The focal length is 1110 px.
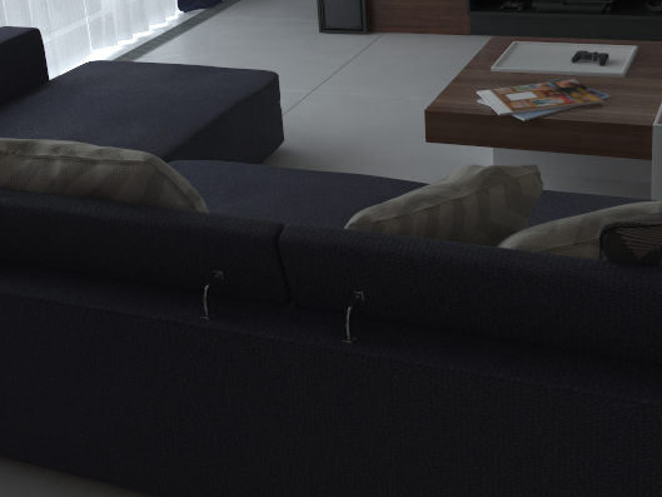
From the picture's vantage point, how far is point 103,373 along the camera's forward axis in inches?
84.6

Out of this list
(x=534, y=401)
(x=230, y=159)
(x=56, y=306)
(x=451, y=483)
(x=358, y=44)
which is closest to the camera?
(x=534, y=401)

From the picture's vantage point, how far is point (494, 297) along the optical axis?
1.83m

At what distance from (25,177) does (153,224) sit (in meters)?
0.34

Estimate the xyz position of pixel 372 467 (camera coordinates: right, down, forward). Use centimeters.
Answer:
(7, 37, 198)

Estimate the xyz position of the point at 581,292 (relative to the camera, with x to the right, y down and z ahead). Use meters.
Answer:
(0.38, 0.06, 1.76)

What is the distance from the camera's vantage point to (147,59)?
517 centimetres

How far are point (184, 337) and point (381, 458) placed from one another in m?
0.40

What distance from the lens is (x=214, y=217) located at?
201 centimetres

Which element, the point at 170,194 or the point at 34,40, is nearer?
the point at 170,194

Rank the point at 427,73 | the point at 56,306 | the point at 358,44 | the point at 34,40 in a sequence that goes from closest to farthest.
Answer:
the point at 56,306
the point at 34,40
the point at 427,73
the point at 358,44

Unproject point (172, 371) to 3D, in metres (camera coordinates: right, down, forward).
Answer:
(-0.29, 0.22, 2.07)

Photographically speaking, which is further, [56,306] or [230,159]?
[230,159]

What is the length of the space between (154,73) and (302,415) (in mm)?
2176

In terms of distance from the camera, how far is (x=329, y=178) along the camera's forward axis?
2.93m

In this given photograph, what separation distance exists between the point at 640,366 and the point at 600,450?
0.47 ft

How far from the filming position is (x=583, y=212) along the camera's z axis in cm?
262

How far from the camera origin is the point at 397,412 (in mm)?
1911

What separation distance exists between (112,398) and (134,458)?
134 millimetres

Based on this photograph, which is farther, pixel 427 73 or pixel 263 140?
pixel 427 73

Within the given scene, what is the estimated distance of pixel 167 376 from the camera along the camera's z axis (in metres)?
2.08

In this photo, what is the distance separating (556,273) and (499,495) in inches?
15.5

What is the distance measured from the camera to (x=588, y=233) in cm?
190
